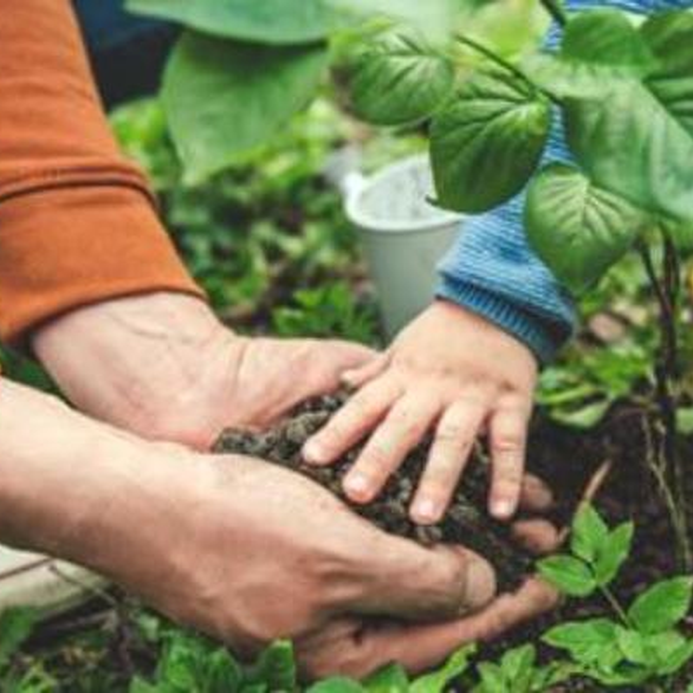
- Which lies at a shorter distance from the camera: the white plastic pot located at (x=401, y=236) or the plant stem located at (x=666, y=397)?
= plant stem
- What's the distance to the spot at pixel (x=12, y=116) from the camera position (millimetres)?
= 969
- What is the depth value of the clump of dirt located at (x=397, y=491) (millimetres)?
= 898
